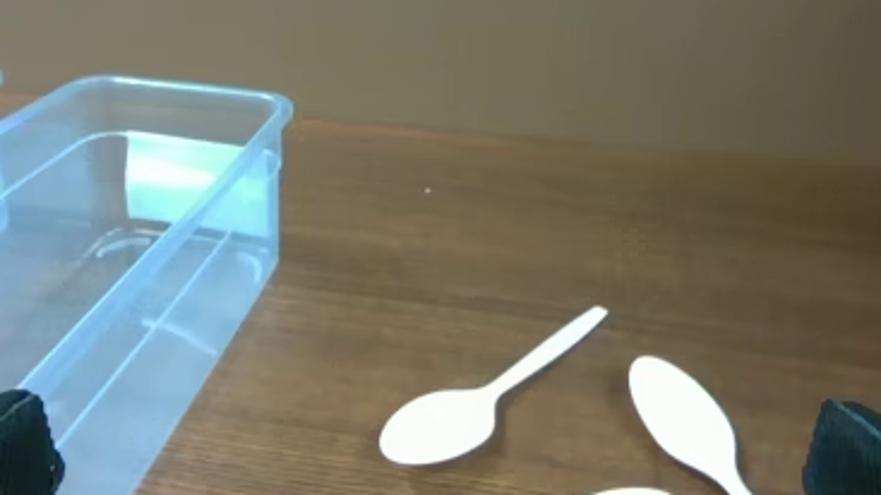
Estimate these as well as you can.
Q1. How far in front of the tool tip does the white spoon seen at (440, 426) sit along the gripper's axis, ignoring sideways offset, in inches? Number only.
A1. 7.3

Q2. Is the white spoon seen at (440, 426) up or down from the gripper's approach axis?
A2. down

